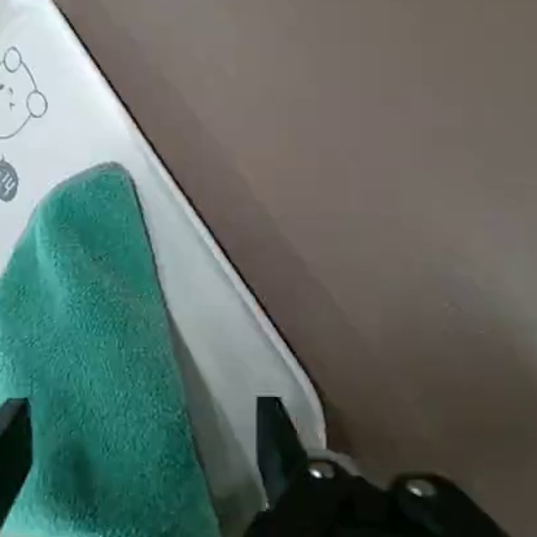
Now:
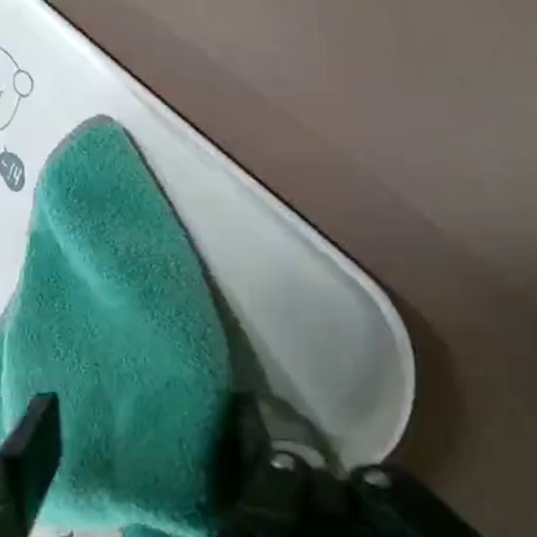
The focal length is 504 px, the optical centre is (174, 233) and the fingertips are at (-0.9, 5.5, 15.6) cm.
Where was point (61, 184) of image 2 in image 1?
[60, 213]
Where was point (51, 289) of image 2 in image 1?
[26, 306]
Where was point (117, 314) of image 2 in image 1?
[92, 348]
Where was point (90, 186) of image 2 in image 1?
[86, 223]
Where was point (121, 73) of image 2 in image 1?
[135, 130]
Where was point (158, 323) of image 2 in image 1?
[132, 366]
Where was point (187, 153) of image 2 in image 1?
[178, 222]
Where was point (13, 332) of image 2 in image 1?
out of view
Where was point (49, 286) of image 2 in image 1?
[26, 303]
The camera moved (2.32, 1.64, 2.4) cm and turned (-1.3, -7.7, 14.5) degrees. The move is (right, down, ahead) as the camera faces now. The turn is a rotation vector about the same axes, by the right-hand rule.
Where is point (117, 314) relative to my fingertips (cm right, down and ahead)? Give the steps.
In image 1: (92, 348)
Lens distortion: small
With the camera's turn undone = (92, 348) rotated by (1.3, 7.7, -14.5) degrees = (189, 343)
Disparity in x = 189 - 117 = 72 px
Pixels from centre = 189 - 174 = 15 px
Depth = (focal length * move right - pixels from centre * move ahead) / disparity = (504 * 2.32 - 15 * 2.4) / 72 = (1169.28 - 36) / 72 = 1133.28 / 72 = 15.7 cm
Right of the camera = (x - centre x) * depth / focal length = (117 - 174) * 15.7 / 504 = -1.8 cm
Down from the camera = (y - centre y) * depth / focal length = (314 - 233) * 15.7 / 504 = 2.5 cm
Offset = (right, down, depth) - fingertips = (-1.8, 2.5, 15.7) - (-0.9, 5.5, 15.6) = (-0.9, -3.0, 0.1) cm
Between the fingers? no
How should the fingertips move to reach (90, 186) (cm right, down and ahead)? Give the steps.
In image 1: (86, 223)
Lens distortion: small
With the camera's turn undone = (86, 223) rotated by (1.3, 7.7, -14.5) degrees = (153, 225)
Disparity in x = 153 - 90 = 63 px
Pixels from centre = 153 - 174 = -21 px
Depth = (focal length * move right - pixels from centre * move ahead) / disparity = (504 * 2.32 - (-21) * 2.4) / 63 = (1169.28 - (-50.4)) / 63 = 1219.68 / 63 = 19.4 cm
Right of the camera = (x - centre x) * depth / focal length = (90 - 174) * 19.4 / 504 = -3.2 cm
Down from the camera = (y - centre y) * depth / focal length = (186 - 233) * 19.4 / 504 = -1.8 cm
Offset = (right, down, depth) - fingertips = (-3.2, -1.8, 19.4) - (-0.9, 5.5, 15.6) = (-2.3, -7.3, 3.8) cm
Between the fingers? no
